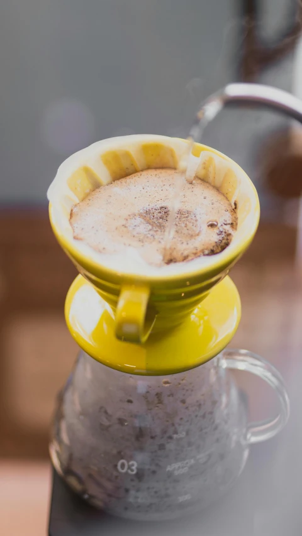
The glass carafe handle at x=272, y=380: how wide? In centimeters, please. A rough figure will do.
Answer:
4 centimeters
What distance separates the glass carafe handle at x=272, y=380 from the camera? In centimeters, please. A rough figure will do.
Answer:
57 centimeters
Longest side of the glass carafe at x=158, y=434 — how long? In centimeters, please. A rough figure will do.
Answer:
15 centimeters
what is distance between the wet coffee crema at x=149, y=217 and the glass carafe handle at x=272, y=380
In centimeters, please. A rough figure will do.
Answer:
14 centimeters
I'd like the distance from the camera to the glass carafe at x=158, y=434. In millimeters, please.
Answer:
547 millimeters
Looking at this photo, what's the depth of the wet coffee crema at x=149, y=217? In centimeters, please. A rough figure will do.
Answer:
51 centimeters
